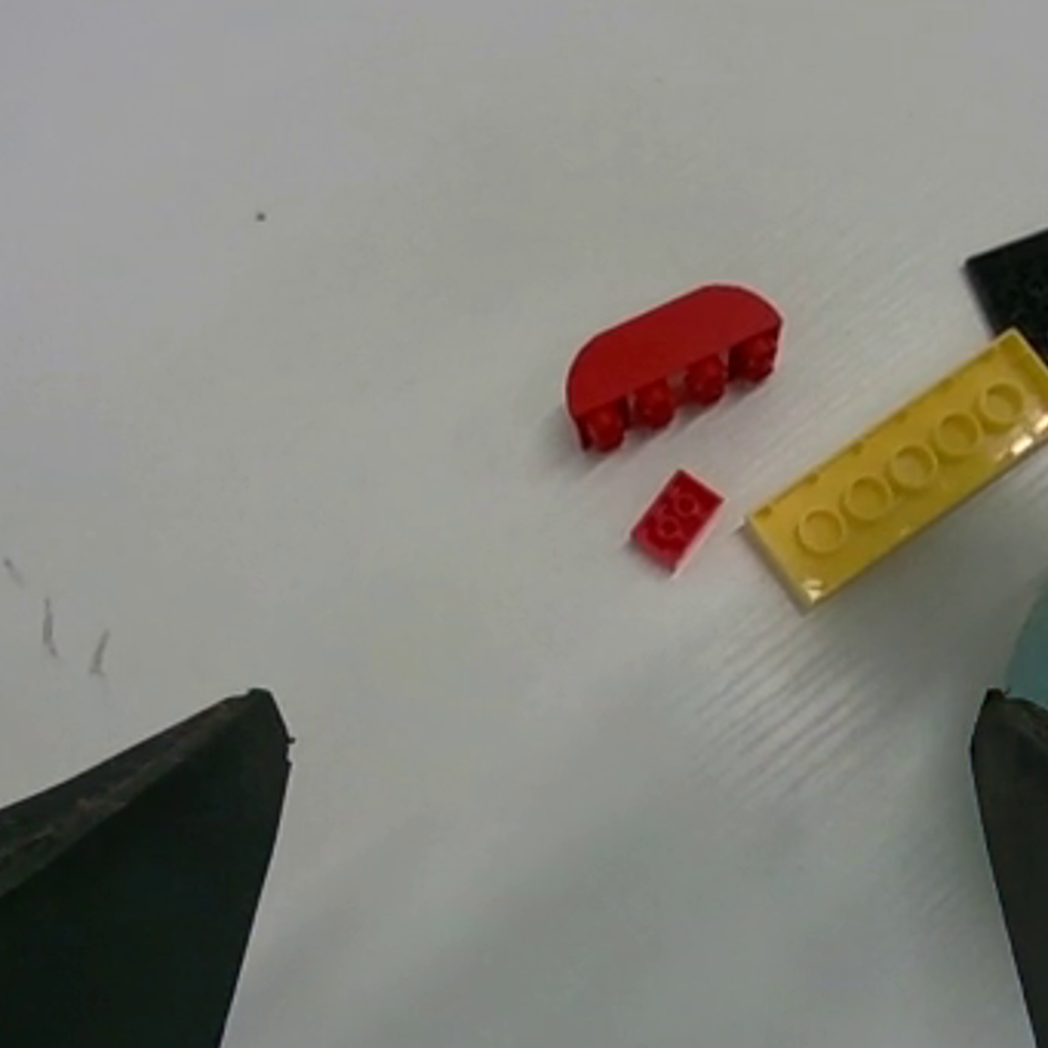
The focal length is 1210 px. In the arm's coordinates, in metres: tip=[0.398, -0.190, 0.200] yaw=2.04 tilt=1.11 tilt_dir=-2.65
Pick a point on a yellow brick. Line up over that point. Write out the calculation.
Yellow brick: pixel (997, 407)
Going straight down, the gripper lands at: (679, 804)
Offset right in the image: about 0.092 m
Offset up in the image: about 0.111 m
Image right, in the arm's axes = (cos(yaw), sin(yaw)) = (cos(2.04), sin(2.04)) = (-0.452, 0.892)
Image up, in the arm's axes = (-sin(yaw), cos(yaw)) = (-0.892, -0.452)
Move = offset right * image right + offset up * image up = 0.092 * (-0.452, 0.892) + 0.111 * (-0.892, -0.452) = (-0.141, 0.032) m
Goal = tip + move = (0.398, -0.190) + (-0.141, 0.032) = (0.257, -0.158) m
Length of the move = sqrt((-0.141)^2 + 0.032^2) = 0.145 m
Already lined up (within 0.02 m)? 0.145 >= 0.02, so no
